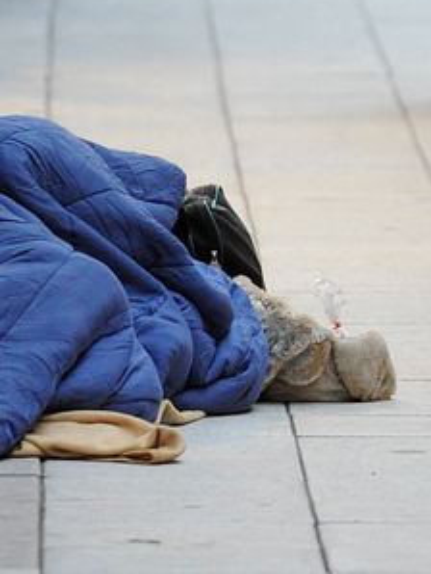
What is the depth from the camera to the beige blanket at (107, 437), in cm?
1018.7
